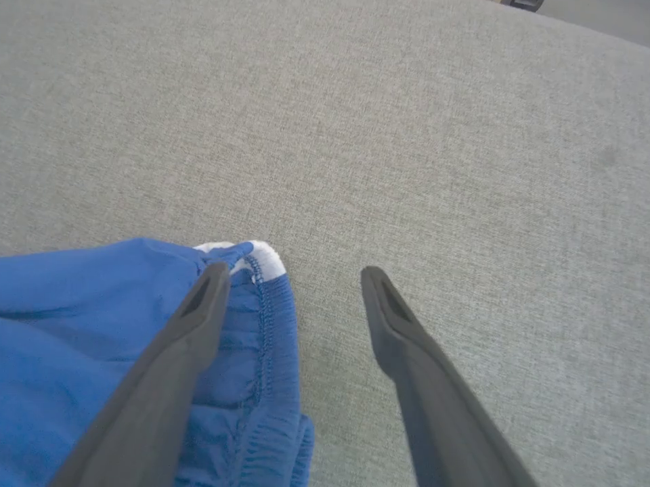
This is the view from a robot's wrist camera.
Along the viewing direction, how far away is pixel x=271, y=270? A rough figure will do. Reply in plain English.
The z-distance from the camera to pixel x=271, y=270 is 6 inches.
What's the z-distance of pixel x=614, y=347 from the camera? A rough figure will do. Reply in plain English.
By my estimate, pixel x=614, y=347 is 6 inches from the camera.
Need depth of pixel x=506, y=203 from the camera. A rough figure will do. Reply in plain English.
The z-distance from the camera to pixel x=506, y=203 is 7 inches.
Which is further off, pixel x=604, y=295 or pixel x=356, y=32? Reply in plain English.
Comparing how far pixel x=604, y=295 and pixel x=356, y=32 are from the camera, the farther is pixel x=356, y=32.
